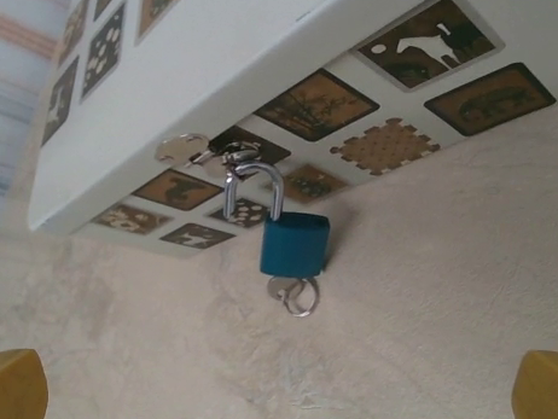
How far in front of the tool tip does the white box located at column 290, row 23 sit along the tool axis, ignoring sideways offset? 4.6 cm.
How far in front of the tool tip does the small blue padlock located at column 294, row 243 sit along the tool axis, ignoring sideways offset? 8.3 cm.
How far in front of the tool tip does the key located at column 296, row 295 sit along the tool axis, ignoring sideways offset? 9.3 cm.
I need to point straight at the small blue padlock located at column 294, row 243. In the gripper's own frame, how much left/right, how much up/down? Right: 0.5 cm, down: 2.1 cm.
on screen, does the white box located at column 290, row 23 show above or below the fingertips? Above.
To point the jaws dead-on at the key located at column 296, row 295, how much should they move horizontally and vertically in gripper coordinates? Right: 0.7 cm, down: 5.3 cm.
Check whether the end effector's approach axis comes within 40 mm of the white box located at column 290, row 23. Nope.
